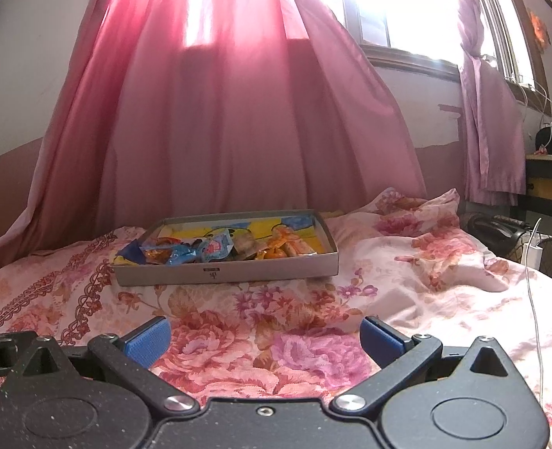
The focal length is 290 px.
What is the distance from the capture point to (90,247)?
61.8 centimetres

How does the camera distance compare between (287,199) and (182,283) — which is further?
(287,199)

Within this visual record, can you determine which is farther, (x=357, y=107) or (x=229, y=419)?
(x=357, y=107)

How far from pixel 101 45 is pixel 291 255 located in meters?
0.699

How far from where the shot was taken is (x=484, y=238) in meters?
0.611

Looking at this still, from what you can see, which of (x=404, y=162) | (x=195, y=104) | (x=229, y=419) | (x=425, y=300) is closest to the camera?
(x=229, y=419)

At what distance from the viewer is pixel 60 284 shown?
42.4 cm

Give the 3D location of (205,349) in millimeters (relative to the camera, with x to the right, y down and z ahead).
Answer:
(-89, 156, 337)

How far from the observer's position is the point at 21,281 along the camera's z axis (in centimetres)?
43.0

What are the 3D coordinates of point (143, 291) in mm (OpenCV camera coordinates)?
(-205, 100, 410)

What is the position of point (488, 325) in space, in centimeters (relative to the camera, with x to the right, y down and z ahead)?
(27.3, 12.1, 28.3)

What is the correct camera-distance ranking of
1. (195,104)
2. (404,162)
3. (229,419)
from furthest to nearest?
(195,104) → (404,162) → (229,419)

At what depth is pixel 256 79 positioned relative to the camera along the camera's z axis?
70.1 centimetres

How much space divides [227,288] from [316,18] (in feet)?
2.124

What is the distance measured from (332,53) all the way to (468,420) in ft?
2.346

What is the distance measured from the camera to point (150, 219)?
0.770 m

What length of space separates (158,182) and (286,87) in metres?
0.431

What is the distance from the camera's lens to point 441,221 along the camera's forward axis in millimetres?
568

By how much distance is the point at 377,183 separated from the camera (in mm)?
637

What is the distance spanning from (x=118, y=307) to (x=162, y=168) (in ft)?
1.581

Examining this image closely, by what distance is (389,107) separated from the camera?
0.584 metres

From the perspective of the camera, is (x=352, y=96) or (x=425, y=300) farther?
(x=352, y=96)

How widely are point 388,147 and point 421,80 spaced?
384 mm
